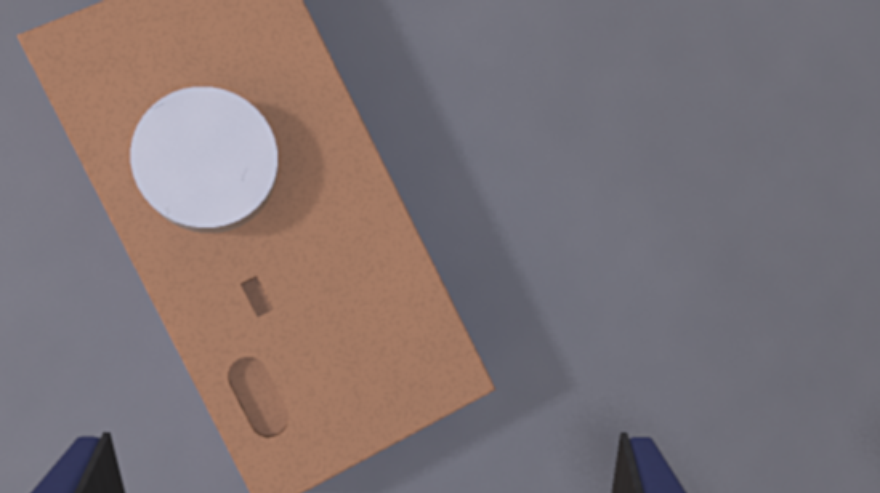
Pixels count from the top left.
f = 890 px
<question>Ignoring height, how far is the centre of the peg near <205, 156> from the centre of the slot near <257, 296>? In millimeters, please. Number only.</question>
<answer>34</answer>
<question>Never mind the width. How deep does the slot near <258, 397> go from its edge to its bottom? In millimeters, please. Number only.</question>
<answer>4</answer>
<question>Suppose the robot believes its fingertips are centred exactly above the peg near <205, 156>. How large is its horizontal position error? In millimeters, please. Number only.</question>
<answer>68</answer>
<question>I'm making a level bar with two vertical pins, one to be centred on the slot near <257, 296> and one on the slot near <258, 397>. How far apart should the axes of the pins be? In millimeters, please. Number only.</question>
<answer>25</answer>
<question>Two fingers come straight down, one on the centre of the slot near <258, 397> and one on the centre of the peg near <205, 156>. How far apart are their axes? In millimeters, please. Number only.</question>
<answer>58</answer>
